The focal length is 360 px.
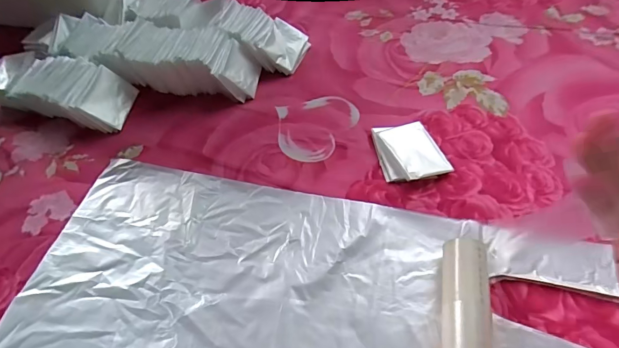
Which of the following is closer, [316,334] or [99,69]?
[316,334]

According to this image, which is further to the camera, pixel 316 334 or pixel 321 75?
pixel 321 75

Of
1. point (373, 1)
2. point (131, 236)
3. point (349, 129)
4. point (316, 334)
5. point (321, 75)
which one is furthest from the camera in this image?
point (373, 1)

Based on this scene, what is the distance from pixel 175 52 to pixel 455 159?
406 millimetres

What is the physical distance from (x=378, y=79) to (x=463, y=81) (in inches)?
4.80

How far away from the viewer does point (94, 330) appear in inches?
13.22

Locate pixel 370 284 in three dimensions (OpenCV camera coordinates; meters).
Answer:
(0.060, 0.111, 0.364)

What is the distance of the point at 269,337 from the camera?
13.08 inches

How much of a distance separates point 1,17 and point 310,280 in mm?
908

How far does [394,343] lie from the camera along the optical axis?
0.331m

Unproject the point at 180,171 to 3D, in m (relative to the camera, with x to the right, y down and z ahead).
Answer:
(-0.166, -0.003, 0.452)

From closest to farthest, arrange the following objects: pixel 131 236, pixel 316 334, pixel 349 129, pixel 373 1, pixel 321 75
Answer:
pixel 316 334
pixel 131 236
pixel 349 129
pixel 321 75
pixel 373 1

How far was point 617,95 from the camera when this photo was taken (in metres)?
0.510

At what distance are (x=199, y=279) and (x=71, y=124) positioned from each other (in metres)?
0.319

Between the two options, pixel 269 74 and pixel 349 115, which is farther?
pixel 269 74

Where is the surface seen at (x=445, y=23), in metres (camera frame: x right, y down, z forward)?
(0.228, -0.254, 0.637)

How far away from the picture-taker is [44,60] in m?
0.521

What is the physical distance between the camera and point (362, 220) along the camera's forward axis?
0.406 meters

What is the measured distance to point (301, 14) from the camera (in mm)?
666

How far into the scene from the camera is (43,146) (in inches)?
18.71

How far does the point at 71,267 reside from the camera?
0.373 m

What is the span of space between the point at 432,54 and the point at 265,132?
300mm

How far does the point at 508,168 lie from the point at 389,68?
229 millimetres
